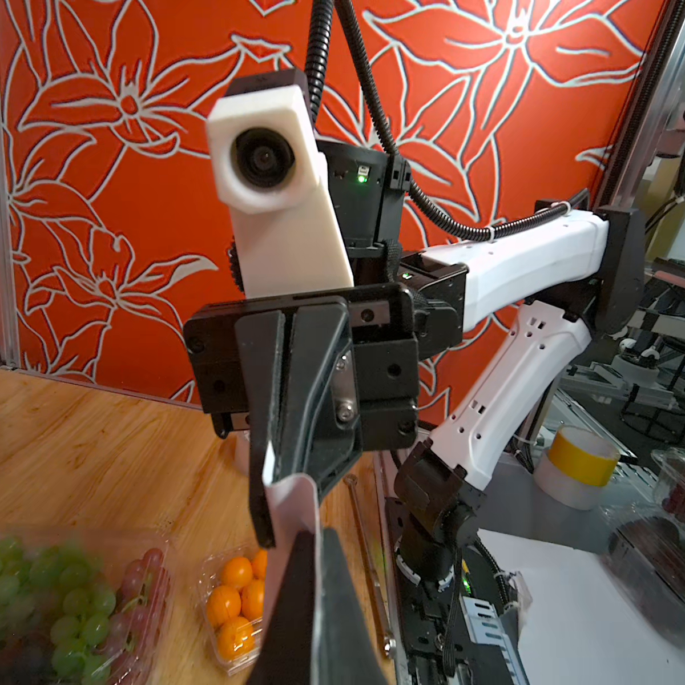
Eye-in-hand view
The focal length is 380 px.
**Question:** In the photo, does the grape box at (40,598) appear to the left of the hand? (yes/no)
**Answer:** yes

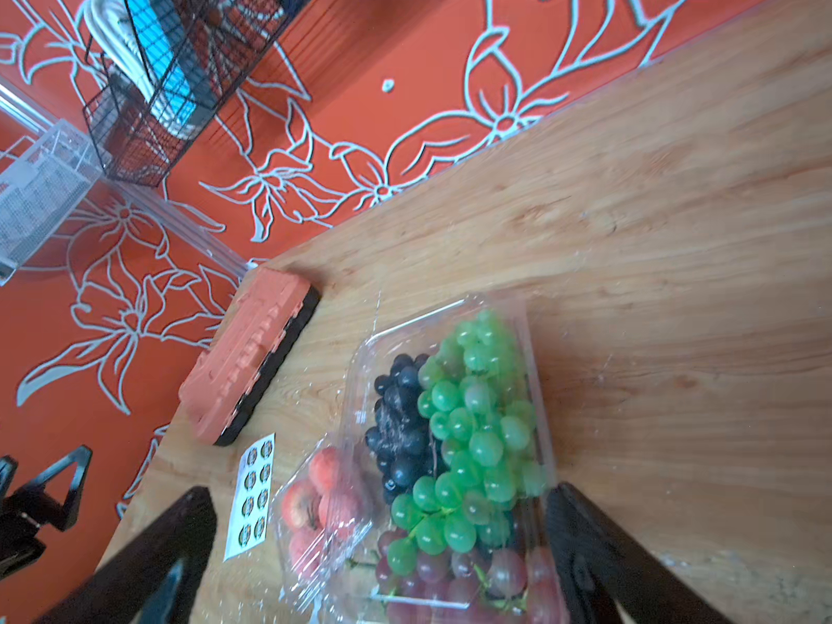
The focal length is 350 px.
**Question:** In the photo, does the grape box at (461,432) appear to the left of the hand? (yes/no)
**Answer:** no

